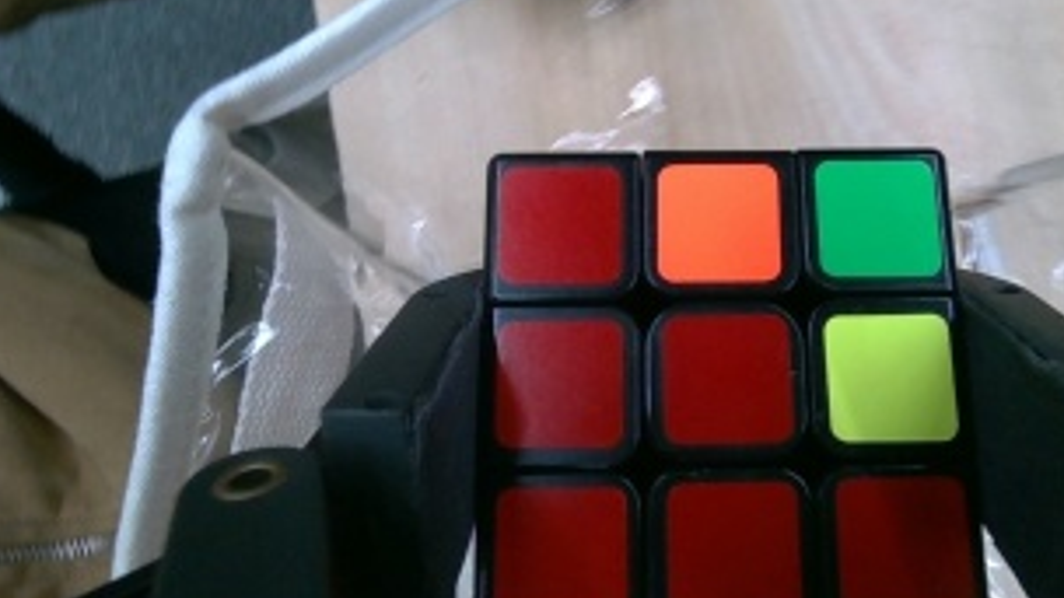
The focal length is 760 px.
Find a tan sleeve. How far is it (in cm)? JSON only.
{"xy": [15, 354], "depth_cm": 29.8}
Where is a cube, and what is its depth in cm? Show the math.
Position in the image: (729, 393)
Endpoints: (489, 401), (965, 390)
Span in pixels = sqrt((965 - 489)**2 + (401 - 390)**2) = 476 px
Actual span ~ 5.5 cm
Depth = focal length * actual span / span in pixels = 760 * 5.5 / 476 = 8.8 cm
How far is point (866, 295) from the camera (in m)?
0.091
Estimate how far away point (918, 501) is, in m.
0.085
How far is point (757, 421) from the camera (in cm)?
8.7
